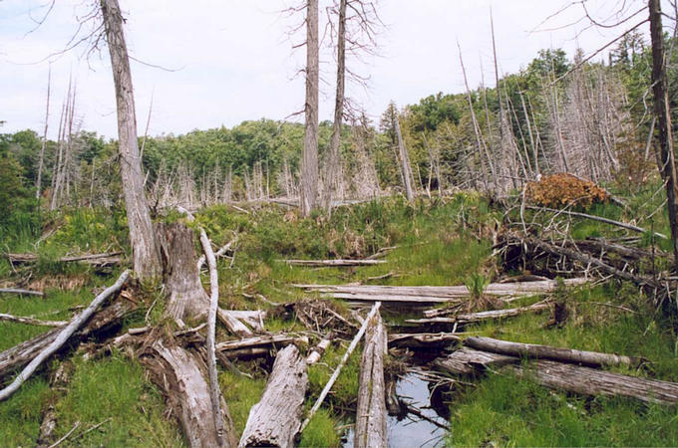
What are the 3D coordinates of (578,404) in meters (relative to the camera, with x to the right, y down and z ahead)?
(1.97, 1.49, 3.50)

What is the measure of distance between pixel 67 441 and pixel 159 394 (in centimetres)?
77

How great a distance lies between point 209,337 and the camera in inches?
154

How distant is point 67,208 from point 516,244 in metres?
9.88

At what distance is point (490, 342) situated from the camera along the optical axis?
4359 millimetres

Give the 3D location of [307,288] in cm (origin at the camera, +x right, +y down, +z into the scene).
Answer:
(-52, 106, 698)

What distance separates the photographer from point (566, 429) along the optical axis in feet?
10.7

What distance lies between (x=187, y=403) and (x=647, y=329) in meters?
4.26

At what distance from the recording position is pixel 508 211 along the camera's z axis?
6988 mm

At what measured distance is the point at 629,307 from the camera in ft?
15.2

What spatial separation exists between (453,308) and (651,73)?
11.1 feet

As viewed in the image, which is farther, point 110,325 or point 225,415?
point 110,325

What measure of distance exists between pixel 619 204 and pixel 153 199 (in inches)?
337

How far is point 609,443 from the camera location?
306cm

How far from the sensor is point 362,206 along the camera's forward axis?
1050 centimetres

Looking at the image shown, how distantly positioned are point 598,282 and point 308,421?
3.84 metres

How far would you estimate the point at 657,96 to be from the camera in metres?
3.65

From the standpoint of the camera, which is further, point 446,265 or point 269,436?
point 446,265

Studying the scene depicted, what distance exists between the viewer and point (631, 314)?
4492 mm

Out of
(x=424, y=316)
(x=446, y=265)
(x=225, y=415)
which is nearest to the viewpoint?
(x=225, y=415)

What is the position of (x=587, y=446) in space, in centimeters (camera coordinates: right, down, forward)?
(181, 162, 309)

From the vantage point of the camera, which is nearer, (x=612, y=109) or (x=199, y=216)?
(x=199, y=216)

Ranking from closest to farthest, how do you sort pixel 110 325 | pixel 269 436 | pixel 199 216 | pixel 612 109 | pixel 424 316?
pixel 269 436 → pixel 110 325 → pixel 424 316 → pixel 199 216 → pixel 612 109
